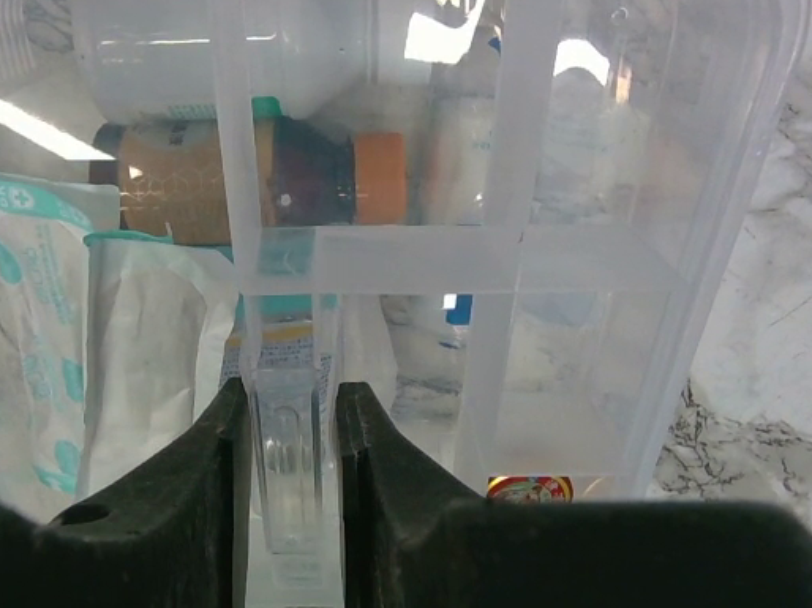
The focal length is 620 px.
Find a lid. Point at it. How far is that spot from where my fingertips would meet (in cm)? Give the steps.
Where the fingertips would meet: at (298, 387), depth ~ 14.9 cm
Lid: at (381, 166), depth ~ 20.8 cm
Ahead = object depth - fingertip depth = 20.8 - 14.9 = 5.9 cm
Right of the fingertips ~ 2.5 cm
Down from the fingertips ~ -6.7 cm
Straight-line distance = sqrt(ahead**2 + right**2 + down**2) = sqrt(5.9**2 + 2.5**2 + (-6.7)**2) = 9.3 cm
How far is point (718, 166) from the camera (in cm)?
23.7
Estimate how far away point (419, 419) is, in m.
0.292
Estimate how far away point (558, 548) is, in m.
0.033
